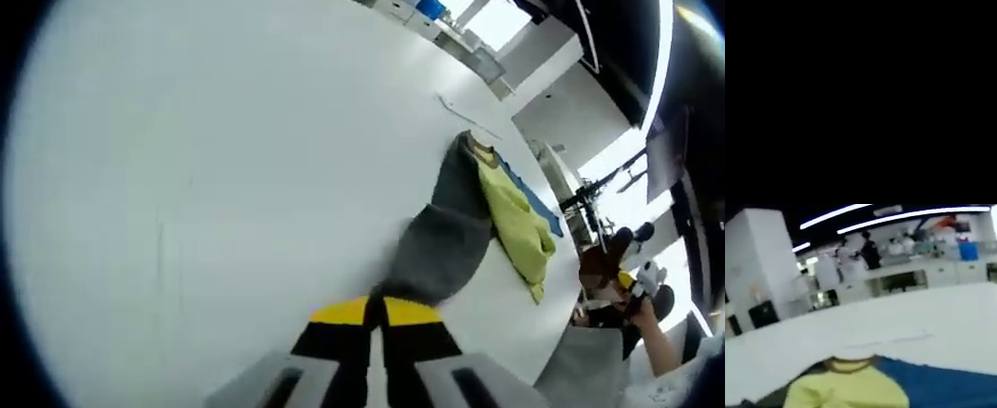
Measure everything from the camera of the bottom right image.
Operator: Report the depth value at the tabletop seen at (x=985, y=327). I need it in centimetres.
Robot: 50.1
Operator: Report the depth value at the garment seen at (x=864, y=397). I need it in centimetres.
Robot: 30.1
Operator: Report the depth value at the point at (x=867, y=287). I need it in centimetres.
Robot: 256.2
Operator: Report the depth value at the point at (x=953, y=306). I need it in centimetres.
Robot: 72.4
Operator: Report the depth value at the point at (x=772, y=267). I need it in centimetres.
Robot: 286.5
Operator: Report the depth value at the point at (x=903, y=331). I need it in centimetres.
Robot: 61.7
